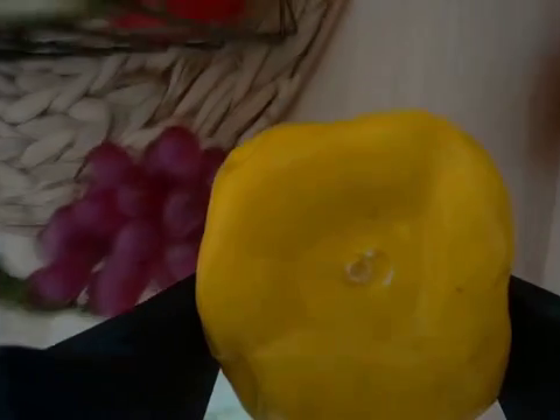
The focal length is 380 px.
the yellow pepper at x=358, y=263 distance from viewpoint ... 3 inches.
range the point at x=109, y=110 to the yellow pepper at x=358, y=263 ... 7 inches.
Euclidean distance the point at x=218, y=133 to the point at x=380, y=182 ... 5 inches.
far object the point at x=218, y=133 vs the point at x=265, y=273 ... The point at x=218, y=133.
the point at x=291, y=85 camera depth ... 7 inches.
